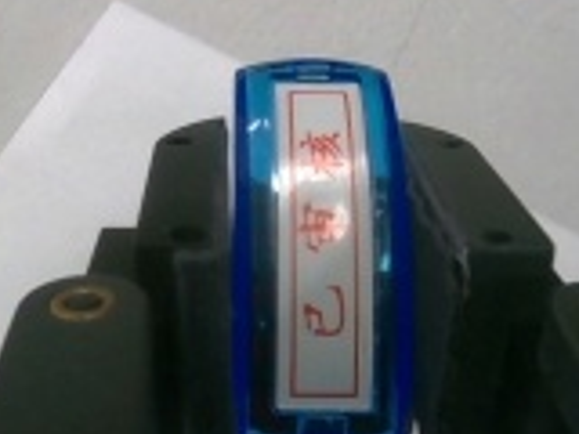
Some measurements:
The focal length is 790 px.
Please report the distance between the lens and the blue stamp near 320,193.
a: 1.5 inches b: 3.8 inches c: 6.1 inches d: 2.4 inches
b
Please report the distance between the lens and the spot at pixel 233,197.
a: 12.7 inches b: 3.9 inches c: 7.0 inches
b
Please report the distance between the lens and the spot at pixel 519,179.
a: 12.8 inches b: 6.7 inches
b
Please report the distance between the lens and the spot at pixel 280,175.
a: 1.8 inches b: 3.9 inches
b
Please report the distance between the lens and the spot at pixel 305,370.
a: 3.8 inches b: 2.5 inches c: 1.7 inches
a
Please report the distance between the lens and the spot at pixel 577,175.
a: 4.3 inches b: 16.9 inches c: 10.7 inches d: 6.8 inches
d
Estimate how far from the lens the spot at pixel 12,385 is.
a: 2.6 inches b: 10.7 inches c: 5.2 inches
a
